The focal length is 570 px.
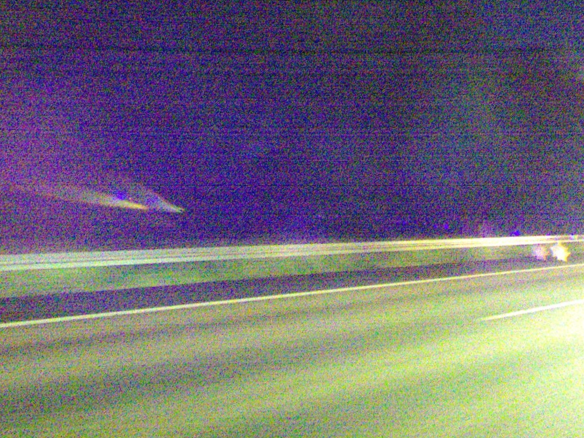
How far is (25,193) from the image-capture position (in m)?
17.7

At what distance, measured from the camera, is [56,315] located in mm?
8935

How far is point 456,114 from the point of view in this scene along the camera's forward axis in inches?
905

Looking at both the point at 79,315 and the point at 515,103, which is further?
the point at 515,103

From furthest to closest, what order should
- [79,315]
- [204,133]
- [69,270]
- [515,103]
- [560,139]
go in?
[560,139], [515,103], [204,133], [69,270], [79,315]

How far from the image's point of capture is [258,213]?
23.8 metres

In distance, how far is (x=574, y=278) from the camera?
1314 cm

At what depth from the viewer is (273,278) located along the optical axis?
1356cm

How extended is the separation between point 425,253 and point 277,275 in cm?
625

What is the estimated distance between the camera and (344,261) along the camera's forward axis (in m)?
16.4

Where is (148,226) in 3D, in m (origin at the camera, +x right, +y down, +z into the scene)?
(-4.51, 0.24, 18.76)

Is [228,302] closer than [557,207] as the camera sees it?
Yes

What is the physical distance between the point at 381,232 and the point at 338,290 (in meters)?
13.0

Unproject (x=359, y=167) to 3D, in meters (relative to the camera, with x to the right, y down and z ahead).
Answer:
(2.84, -2.05, 23.21)

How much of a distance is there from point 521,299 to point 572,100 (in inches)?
1010

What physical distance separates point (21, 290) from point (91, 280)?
1.27 meters

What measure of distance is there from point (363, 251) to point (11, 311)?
32.1ft

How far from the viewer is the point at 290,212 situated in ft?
82.4

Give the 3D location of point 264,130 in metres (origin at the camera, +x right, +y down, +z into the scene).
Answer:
(-1.33, -4.24, 28.47)

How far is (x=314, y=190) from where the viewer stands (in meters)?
22.4

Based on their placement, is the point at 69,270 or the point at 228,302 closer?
the point at 228,302

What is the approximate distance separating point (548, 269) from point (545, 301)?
6.38 m

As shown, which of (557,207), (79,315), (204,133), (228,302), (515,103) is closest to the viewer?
(79,315)
